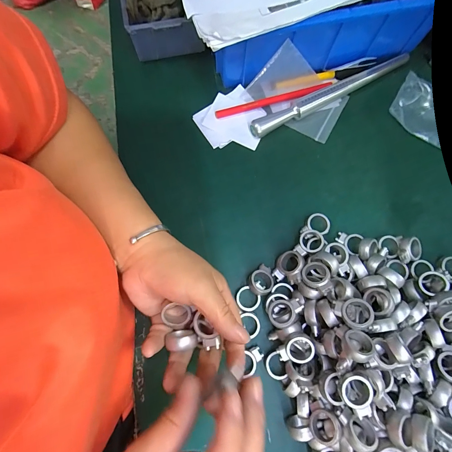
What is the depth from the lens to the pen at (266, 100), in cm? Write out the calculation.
Opposite edges: (215, 115), (331, 84)
True size across the line of sight ≈ 15.1 cm
Apparent size = √((331 - 215)² + (115 - 84)²) = 120 px
Focal length ≈ 270 px
Depth = focal length × true size / apparent size = 270 × 15.1 / 120 = 34.0 cm
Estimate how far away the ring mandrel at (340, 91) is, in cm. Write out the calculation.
Opposite edges: (251, 132), (409, 56)
True size across the line of sight ≈ 22.2 cm
Apparent size = √((409 - 251)² + (132 - 56)²) = 175 px
Depth = focal length × true size / apparent size = 270 × 22.2 / 175 = 34.3 cm
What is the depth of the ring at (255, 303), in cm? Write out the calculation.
Opposite edges: (247, 285), (247, 312)
True size across the line of sight ≈ 2.8 cm
Apparent size = 312 - 285 = 27 px
Depth = focal length × true size / apparent size = 270 × 2.8 / 27 = 28.0 cm
